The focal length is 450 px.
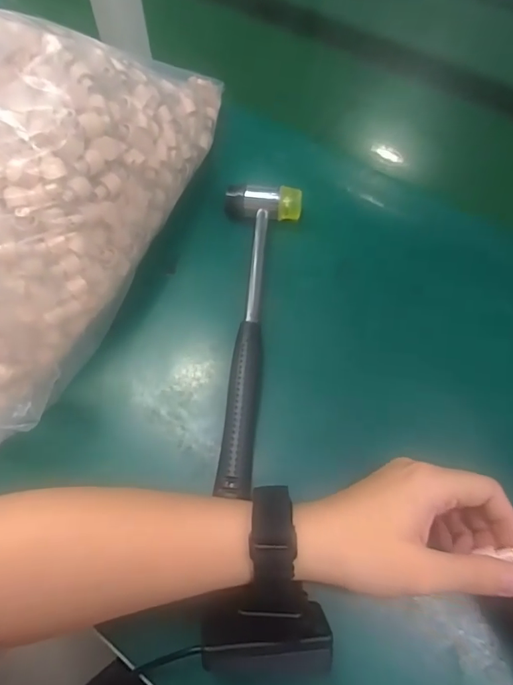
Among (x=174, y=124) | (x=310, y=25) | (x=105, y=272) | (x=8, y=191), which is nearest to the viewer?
(x=8, y=191)

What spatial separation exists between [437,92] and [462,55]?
0.10 metres

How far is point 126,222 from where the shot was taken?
33.8cm

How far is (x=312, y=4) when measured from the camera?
29.87 inches

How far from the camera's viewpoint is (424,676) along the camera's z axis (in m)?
0.30

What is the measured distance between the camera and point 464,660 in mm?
294

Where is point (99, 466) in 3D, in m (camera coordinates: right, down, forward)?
(-0.118, 0.091, 0.341)

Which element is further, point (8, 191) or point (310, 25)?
point (310, 25)

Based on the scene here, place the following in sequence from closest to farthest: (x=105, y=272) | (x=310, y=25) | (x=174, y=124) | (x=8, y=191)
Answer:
1. (x=8, y=191)
2. (x=105, y=272)
3. (x=174, y=124)
4. (x=310, y=25)

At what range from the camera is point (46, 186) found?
0.29 m

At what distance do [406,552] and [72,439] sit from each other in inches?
9.46

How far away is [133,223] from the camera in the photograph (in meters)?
0.34

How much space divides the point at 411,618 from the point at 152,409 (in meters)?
0.23

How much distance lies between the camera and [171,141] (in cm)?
37.2

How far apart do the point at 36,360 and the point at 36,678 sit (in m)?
0.92

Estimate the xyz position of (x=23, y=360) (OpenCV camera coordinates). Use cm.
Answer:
(-16.7, 1.2, 32.3)

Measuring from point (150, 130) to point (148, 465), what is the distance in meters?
0.26

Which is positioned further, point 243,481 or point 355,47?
point 355,47

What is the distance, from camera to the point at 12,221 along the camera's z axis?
0.29 meters

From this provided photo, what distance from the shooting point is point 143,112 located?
1.156ft

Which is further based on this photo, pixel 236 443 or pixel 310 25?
pixel 310 25

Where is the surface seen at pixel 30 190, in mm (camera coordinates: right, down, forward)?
(-147, -99, 289)

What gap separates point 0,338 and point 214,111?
305 mm
